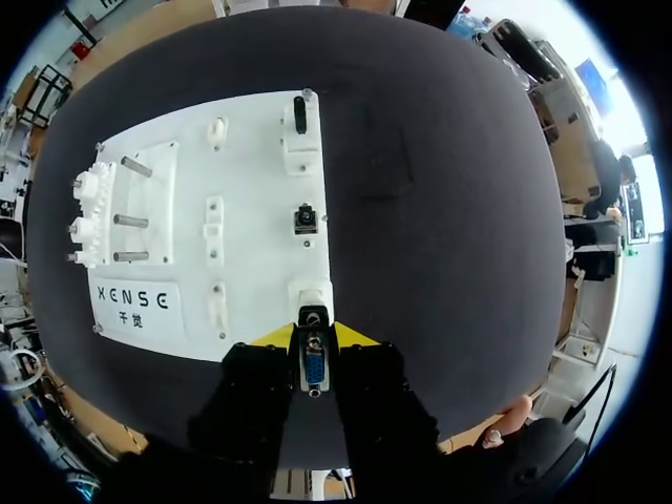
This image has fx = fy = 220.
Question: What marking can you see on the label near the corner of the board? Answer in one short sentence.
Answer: It has the word XENSE with two Chinese characters below it, printed in dark lettering.

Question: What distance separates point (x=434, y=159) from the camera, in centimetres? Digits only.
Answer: 19.9

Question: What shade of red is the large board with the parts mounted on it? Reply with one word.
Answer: White

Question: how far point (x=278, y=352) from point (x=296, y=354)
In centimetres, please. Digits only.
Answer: 1.9

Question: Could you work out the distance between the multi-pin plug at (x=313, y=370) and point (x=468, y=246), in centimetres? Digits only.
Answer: 20.1

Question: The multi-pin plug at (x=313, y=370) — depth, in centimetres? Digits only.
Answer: 9.1

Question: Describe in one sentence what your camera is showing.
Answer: A gripper with yellow-tipped fingers is holding a connector with a blue face at the edge of a white board fitted with gears, metal pegs and sockets, on a dark table in a cluttered room.

